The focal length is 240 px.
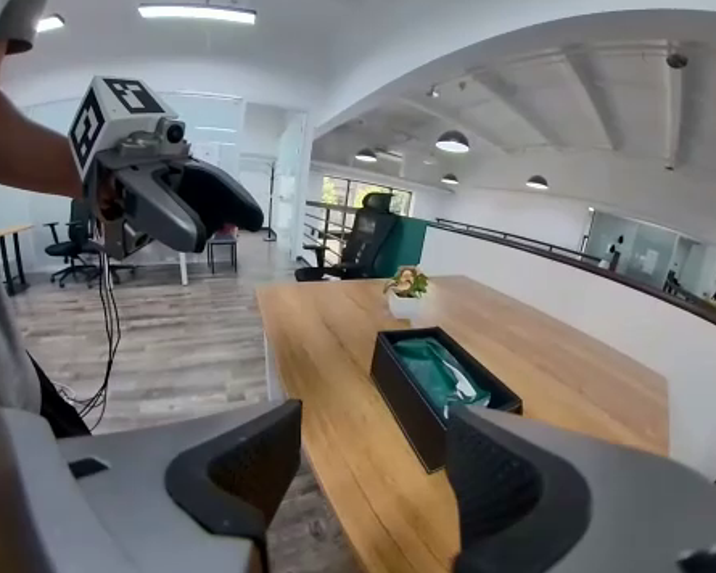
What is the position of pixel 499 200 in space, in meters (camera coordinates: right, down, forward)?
(3.871, -2.394, 5.833)

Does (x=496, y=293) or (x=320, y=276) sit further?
(x=320, y=276)

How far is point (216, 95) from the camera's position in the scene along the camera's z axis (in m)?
2.595

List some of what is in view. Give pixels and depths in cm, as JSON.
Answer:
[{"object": "wooden table", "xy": [346, 457], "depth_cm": 27.3}]

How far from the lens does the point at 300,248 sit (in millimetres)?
4039

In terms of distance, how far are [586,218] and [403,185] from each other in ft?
14.711

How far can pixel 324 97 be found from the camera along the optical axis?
321.3 centimetres

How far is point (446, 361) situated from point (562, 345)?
57.9 cm

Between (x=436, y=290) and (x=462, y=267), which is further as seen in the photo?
(x=462, y=267)

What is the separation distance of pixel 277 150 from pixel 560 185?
21.328 feet

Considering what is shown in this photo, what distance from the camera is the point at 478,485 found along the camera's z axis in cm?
6.8

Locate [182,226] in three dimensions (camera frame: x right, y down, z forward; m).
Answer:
(-0.124, -0.042, 0.151)

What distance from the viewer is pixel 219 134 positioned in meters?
2.942

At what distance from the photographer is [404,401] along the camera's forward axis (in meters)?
0.319

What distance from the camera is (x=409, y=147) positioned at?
5.621 meters

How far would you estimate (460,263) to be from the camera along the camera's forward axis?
4.207 ft

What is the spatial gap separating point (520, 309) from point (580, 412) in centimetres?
59.0
